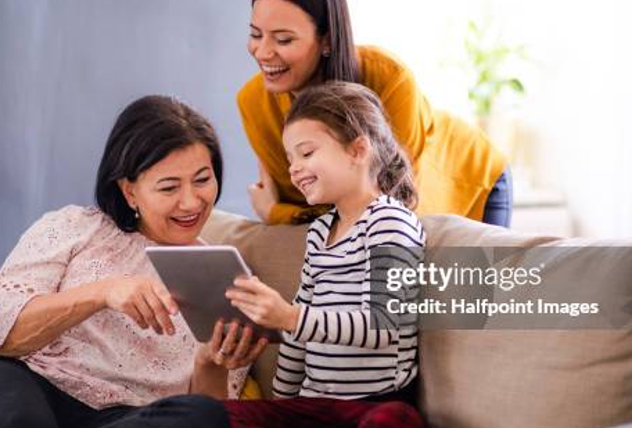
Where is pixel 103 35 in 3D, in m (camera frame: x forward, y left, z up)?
(3.65, 0.63, 0.53)

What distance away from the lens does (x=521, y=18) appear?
17.6 ft

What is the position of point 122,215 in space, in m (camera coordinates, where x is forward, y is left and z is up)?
(2.39, 0.38, 0.00)

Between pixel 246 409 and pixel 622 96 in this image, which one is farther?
pixel 622 96

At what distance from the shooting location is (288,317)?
2.01 metres

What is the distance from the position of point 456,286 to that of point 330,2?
29.7 inches

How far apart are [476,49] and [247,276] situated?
3440 millimetres

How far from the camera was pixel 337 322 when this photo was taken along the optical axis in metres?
2.04

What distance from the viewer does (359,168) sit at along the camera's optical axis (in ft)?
7.33

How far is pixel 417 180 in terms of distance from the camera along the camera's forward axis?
2793 millimetres

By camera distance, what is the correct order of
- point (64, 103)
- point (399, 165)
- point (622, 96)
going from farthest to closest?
point (622, 96) > point (64, 103) > point (399, 165)

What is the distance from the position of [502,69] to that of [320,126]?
3.33 m

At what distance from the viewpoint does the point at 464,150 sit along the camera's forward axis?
10.0ft

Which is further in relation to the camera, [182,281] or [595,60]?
[595,60]

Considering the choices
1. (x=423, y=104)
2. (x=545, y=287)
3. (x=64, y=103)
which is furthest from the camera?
(x=64, y=103)

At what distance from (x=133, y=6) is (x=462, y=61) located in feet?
6.56

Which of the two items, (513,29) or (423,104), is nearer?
(423,104)

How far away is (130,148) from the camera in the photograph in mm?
2315

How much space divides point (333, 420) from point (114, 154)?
68 centimetres

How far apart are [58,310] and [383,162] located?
645 mm

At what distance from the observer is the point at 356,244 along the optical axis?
216cm

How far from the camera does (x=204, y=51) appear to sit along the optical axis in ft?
12.4

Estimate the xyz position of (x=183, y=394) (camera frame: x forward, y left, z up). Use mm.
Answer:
(2106, 226, -307)
